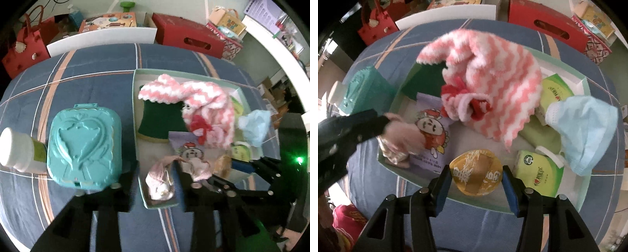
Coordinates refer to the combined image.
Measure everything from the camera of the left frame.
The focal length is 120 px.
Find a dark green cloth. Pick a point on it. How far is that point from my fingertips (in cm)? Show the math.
Where the fingertips would meet: at (154, 164), depth ≈ 13.1 cm
Dark green cloth: at (163, 120), depth ≈ 17.1 cm
Forward = object depth - fingertip depth = 17.1 - 13.1 = 4.0 cm
Right of the fingertips ≈ 1.2 cm
Down from the fingertips ≈ -5.3 cm
Total distance = sqrt(forward^2 + right^2 + down^2) = sqrt(4.0^2 + 1.2^2 + (-5.3)^2) = 6.7 cm
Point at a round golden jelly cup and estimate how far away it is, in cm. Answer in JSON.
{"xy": [222, 164], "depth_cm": 16.6}
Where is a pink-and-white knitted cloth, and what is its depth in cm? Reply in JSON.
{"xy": [209, 108], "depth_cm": 16.6}
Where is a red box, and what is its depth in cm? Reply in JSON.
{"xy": [190, 41], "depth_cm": 38.4}
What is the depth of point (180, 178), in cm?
9.4
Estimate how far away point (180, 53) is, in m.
0.311
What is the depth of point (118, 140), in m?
0.109
